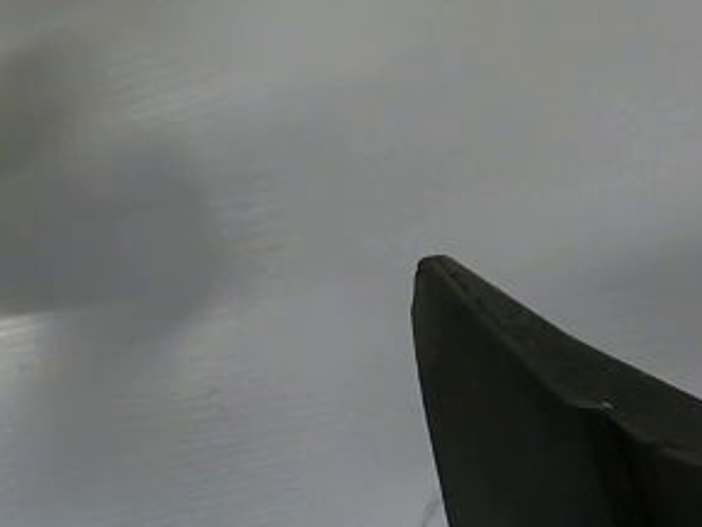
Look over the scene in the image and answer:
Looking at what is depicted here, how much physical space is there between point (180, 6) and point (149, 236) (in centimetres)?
9.0

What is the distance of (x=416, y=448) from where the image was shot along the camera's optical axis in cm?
35.4

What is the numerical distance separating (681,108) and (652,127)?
12 mm

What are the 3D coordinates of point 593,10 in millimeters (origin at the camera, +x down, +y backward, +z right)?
(-90, -346, 86)

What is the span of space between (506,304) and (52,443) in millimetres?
284

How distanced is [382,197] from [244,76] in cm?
6.9

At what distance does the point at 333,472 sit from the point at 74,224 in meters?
0.134

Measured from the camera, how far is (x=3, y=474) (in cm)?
36.6

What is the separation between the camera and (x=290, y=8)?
35.5cm

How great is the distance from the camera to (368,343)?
35.4 cm

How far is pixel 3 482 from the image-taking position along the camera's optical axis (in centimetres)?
36.6

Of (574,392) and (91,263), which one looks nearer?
(574,392)

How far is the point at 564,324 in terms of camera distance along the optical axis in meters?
0.349

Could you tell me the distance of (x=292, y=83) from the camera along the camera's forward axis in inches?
13.98

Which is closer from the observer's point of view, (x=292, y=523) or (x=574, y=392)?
(x=574, y=392)

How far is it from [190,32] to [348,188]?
0.281ft

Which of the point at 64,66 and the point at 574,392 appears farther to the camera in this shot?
the point at 64,66

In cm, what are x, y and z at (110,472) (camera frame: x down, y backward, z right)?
(7.9, -36.3, -9.1)

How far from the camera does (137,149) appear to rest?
36.0 centimetres

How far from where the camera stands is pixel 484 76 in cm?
34.9

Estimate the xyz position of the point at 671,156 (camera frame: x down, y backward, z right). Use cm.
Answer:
(-3.8, -34.5, 10.9)
